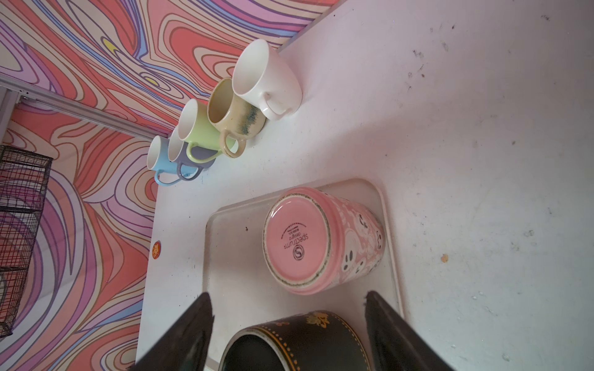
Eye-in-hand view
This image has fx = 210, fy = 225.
How must the beige mug at pixel (238, 119) translate in the camera frame (left/right, up/down, forward/back) to arrive where the pink mug at pixel (324, 236) is? [metres] Use signs: + is right and up and forward.
Answer:
(0.112, -0.144, -0.200)
Which side of the jaws is the white mug at pixel (264, 83) on in the picture, left or right?
Answer:
left
Quick question: if the gripper goes left, does it move toward the handle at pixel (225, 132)? Answer yes or no.
Answer:
yes
